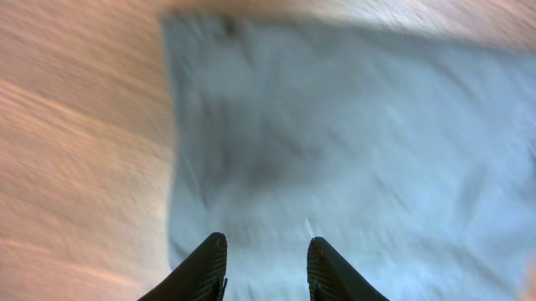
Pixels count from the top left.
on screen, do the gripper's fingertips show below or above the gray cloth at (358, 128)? below
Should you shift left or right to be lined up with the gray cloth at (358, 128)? right
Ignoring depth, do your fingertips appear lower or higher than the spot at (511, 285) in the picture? higher
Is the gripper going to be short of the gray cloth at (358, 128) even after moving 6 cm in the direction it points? yes
